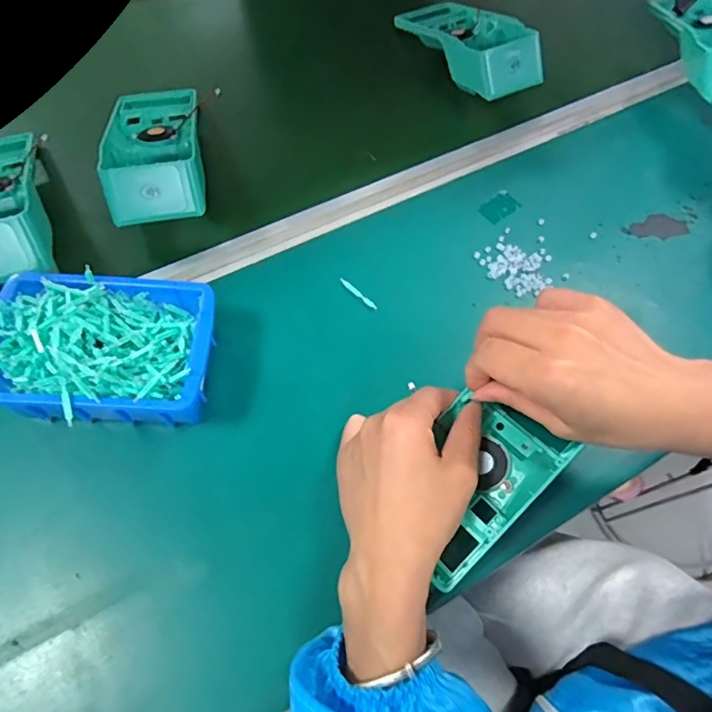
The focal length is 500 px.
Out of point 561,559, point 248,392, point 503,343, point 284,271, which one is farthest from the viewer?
point 561,559

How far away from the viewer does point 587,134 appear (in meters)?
0.521

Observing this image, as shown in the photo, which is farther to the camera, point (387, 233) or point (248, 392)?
point (387, 233)

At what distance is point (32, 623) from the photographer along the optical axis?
0.305 metres

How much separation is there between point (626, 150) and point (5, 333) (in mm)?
570

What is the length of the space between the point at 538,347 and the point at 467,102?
369 mm

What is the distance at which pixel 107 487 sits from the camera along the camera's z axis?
0.346m

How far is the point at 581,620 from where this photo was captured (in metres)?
0.438

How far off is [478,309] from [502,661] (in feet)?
1.041

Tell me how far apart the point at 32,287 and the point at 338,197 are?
0.861 ft

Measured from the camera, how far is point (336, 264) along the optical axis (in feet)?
1.409

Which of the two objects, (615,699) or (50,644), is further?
(615,699)

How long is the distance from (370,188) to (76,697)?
17.23 inches

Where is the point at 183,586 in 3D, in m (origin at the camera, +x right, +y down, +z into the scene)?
(-0.113, 0.151, 0.329)

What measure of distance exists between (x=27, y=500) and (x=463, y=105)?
53.8cm

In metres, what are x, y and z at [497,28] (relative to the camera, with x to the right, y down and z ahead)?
(0.157, -0.363, 0.555)

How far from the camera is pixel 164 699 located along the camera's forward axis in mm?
299

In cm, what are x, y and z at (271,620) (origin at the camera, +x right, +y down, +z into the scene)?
(-5.5, 17.4, 32.9)

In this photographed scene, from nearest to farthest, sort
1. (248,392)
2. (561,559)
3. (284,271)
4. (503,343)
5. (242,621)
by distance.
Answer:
1. (503,343)
2. (242,621)
3. (248,392)
4. (284,271)
5. (561,559)

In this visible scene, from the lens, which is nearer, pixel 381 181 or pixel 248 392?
pixel 248 392

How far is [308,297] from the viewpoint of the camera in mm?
414

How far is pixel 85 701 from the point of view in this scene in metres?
0.290

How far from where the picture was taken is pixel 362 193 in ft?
1.546
